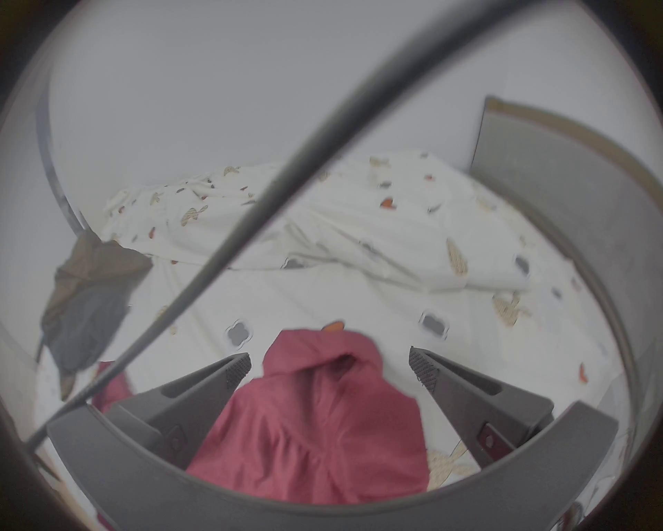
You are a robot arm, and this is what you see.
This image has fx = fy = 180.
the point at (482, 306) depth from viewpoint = 23 centimetres
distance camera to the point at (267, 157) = 65 centimetres
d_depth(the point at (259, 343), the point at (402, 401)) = 10 centimetres
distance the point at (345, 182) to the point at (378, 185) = 10 centimetres
